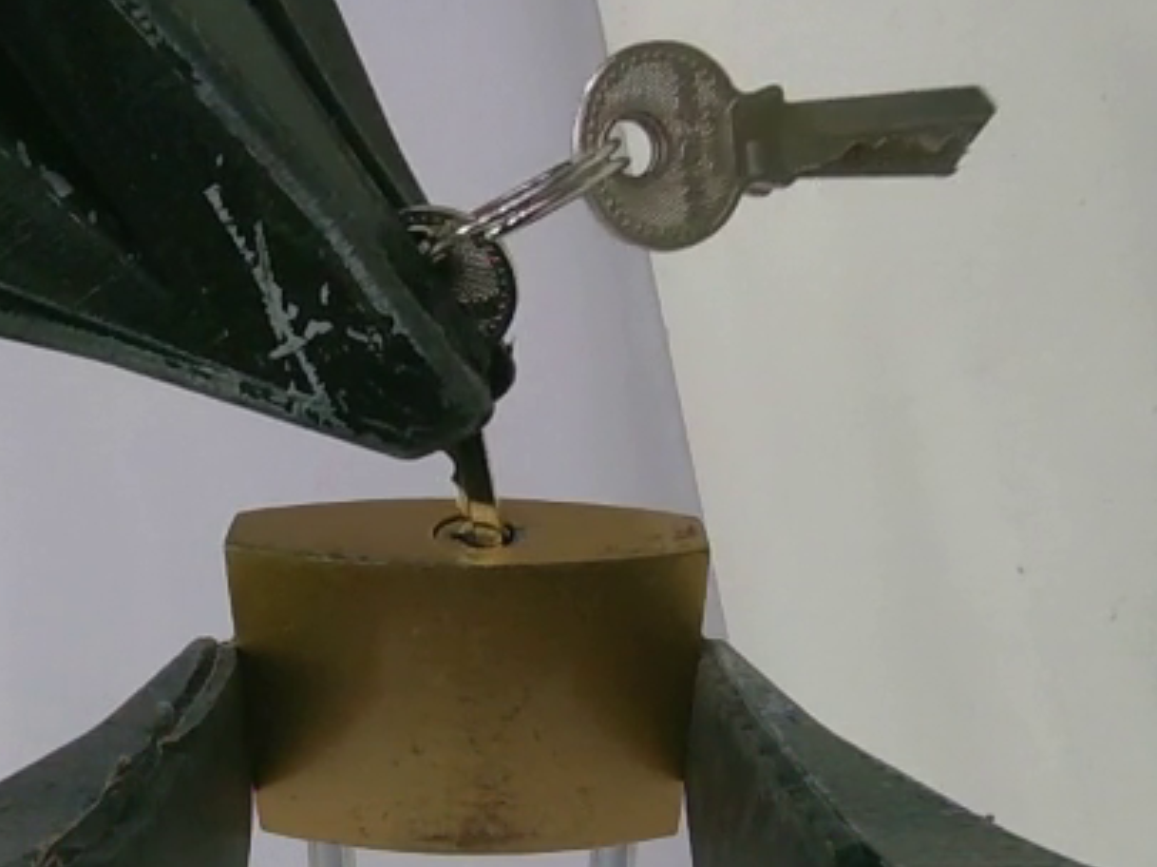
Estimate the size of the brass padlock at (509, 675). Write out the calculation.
Real span: about 5.2 cm
Endpoints: (246, 675), (693, 675)
Apparent span = 693 - 246 = 447 px
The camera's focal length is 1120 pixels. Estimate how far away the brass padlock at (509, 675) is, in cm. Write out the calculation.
Distance from the camera = focal length * real span / apparent span = 1120 * 5.2 / 447 = 13.0 cm
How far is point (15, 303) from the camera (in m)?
0.12
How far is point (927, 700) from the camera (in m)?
0.50
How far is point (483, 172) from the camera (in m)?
0.73
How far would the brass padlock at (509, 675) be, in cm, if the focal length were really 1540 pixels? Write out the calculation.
Distance from the camera = focal length * real span / apparent span = 1540 * 5.2 / 447 = 17.9 cm
